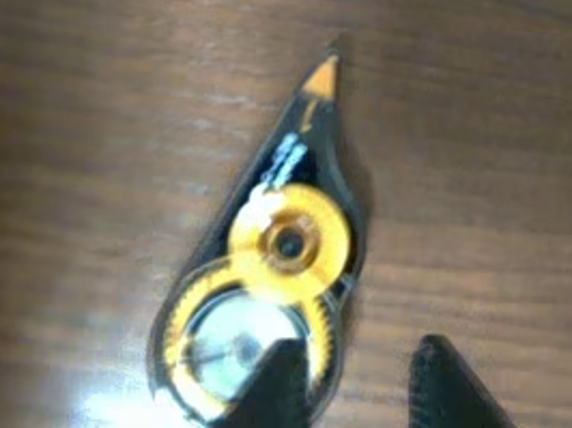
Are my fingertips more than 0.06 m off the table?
Yes

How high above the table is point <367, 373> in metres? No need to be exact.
0.00 m

